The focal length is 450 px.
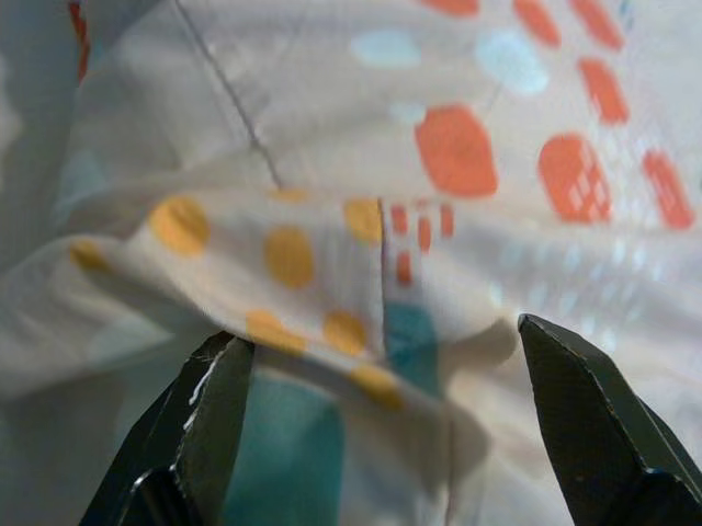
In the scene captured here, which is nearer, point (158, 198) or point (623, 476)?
point (623, 476)

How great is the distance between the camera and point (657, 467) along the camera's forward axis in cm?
6.5

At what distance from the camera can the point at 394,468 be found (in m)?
0.108

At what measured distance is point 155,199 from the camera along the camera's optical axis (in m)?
0.100

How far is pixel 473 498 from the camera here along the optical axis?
114 mm

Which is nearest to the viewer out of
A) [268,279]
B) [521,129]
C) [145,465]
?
[145,465]

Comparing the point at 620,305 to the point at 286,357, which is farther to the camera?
the point at 620,305

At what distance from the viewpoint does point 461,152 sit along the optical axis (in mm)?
118

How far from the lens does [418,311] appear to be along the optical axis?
10.6cm

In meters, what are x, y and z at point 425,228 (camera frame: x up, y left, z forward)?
(0.008, -0.017, 0.105)

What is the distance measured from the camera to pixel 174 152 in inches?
4.12

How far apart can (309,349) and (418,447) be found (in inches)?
1.51

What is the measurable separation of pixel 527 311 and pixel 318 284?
0.058 metres

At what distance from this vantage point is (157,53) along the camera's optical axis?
10.6 cm

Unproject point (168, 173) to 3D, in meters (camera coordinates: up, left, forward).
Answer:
(0.021, 0.043, 0.103)

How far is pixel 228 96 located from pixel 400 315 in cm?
6.6

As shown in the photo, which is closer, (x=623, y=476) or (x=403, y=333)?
(x=623, y=476)

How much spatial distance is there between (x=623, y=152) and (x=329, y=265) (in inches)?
4.90

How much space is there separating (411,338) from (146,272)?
0.061 m

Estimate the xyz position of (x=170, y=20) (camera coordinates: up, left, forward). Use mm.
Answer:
(57, 43, 105)

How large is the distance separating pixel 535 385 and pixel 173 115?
4.15 inches

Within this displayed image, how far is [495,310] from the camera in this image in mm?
114

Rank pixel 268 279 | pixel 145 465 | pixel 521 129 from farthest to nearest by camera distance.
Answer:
pixel 521 129, pixel 268 279, pixel 145 465
